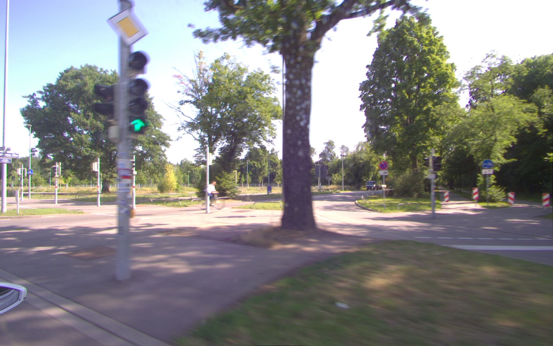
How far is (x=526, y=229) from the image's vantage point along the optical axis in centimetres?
1070

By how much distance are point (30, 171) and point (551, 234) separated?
4661 centimetres

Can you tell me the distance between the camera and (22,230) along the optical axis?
28.6ft

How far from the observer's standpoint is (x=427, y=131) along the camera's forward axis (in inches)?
1224

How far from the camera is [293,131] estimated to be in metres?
7.80

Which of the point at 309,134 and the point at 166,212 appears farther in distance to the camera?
the point at 166,212

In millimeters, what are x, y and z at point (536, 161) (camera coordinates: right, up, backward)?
(30345, 1879, -33070)

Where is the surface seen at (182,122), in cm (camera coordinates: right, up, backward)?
(-931, 527, -2779)

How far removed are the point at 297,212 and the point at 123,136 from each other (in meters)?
50.2

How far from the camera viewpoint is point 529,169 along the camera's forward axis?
29.6 m

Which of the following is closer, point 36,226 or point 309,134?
point 309,134

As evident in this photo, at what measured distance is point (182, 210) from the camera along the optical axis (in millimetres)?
17032

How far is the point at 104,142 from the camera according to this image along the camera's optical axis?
160 feet

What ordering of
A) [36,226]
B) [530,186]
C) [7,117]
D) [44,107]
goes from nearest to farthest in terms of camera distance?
[36,226] < [7,117] < [530,186] < [44,107]

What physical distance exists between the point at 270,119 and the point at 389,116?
15.8 metres

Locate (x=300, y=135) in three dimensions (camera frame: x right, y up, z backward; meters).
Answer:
(0.66, 1.12, -7.77)

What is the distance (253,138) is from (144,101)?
982 inches

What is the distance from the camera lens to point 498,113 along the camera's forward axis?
19758mm

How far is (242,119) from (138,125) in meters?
23.5

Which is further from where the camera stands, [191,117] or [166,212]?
[191,117]

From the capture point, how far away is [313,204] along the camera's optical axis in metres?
8.06

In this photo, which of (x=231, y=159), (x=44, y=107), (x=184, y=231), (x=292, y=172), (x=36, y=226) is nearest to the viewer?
(x=292, y=172)

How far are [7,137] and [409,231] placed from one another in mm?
19819
